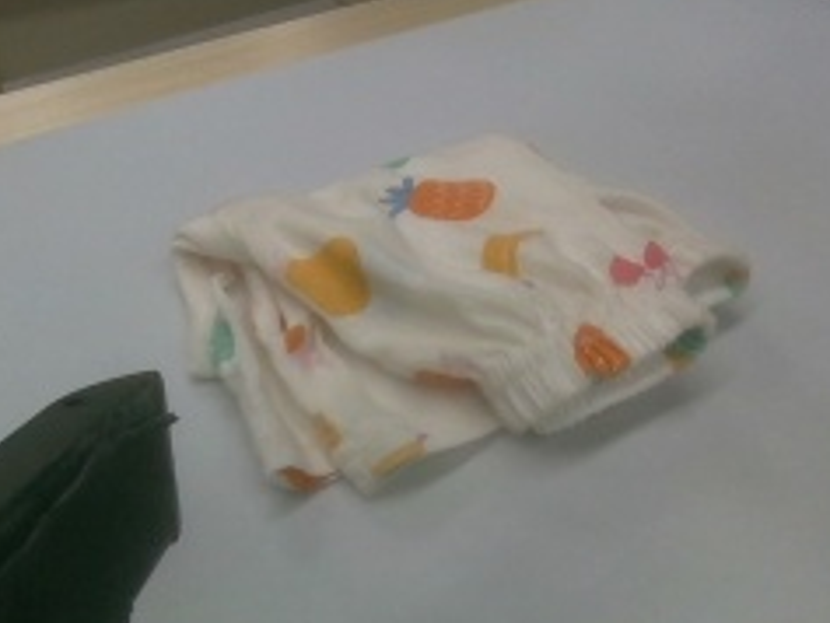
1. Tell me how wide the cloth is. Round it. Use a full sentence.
The cloth is roughly 7 in across.
